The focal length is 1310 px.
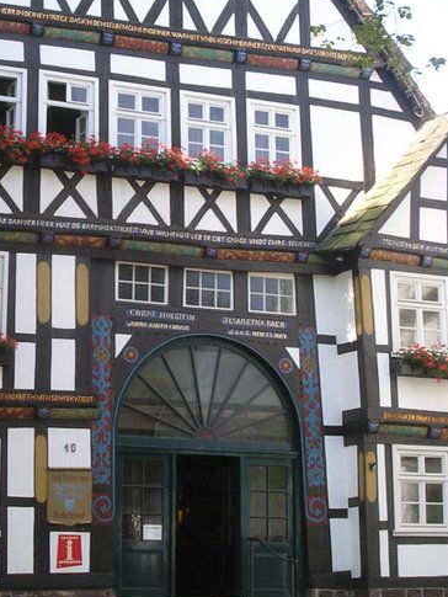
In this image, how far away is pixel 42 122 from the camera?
66.4 ft

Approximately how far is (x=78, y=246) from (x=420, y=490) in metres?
6.80

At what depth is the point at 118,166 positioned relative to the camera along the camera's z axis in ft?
66.7

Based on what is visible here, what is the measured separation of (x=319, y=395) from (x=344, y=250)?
2393mm

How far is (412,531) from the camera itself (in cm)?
2134

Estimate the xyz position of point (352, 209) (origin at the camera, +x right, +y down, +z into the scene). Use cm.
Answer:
(217, -150, 2240)

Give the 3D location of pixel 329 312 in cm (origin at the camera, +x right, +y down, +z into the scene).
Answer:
(173, 22, 2188)

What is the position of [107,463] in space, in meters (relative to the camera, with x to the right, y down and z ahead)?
(-1.75, 2.48, 19.81)

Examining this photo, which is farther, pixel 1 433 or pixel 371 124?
pixel 371 124

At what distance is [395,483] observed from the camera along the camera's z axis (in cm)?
2127

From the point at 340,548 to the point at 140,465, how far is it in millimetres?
3512

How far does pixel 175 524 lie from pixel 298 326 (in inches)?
150

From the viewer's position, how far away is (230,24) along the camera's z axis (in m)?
22.1

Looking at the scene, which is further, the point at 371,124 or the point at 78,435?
the point at 371,124

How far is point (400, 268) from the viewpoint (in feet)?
72.0

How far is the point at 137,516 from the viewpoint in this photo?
66.5ft

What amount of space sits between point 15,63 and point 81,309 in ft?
13.1

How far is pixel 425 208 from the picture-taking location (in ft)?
73.2

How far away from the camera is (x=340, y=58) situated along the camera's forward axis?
75.4 feet

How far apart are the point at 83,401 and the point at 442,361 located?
19.6ft
